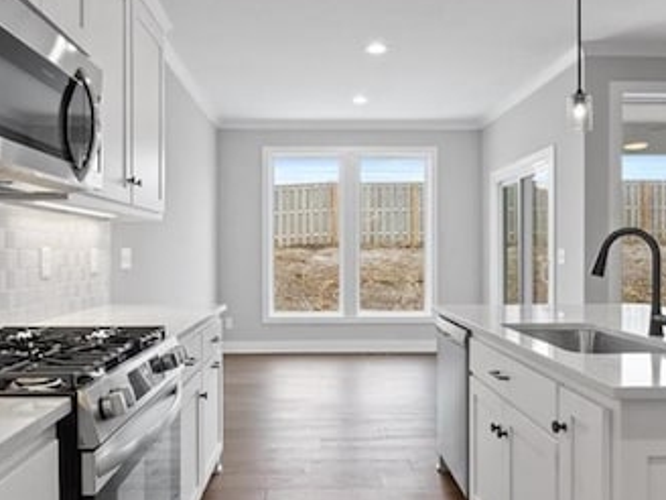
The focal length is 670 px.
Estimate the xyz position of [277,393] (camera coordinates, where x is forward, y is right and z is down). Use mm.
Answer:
(5460, -461, 1179)

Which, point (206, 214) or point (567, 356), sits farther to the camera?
point (206, 214)

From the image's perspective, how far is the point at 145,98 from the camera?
2902 mm

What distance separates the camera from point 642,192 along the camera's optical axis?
5285mm

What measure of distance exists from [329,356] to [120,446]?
6.08 metres

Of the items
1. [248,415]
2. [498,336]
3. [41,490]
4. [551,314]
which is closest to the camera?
[41,490]

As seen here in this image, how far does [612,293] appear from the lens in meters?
5.04

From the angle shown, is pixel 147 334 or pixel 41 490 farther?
pixel 147 334

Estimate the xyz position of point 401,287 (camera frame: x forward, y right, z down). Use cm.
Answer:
(794, 80, 45)

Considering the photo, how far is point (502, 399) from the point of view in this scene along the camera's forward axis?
2314 millimetres

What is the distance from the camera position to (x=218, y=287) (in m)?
7.68

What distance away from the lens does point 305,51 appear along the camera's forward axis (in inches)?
199

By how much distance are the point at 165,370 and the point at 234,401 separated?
11.2 ft

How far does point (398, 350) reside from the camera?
7716 mm

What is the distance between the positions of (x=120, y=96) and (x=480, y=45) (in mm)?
3206

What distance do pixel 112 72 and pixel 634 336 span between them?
82.1 inches

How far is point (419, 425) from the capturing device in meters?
4.43

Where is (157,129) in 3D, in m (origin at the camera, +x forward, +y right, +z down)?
(3.15, -0.82, -0.56)

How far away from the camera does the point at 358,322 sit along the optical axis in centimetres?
779

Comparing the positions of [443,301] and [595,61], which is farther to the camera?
[443,301]

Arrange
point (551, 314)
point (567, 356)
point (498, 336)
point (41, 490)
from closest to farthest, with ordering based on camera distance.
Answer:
point (41, 490)
point (567, 356)
point (498, 336)
point (551, 314)

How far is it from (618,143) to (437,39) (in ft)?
5.09

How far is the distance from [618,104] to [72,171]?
4.34 metres
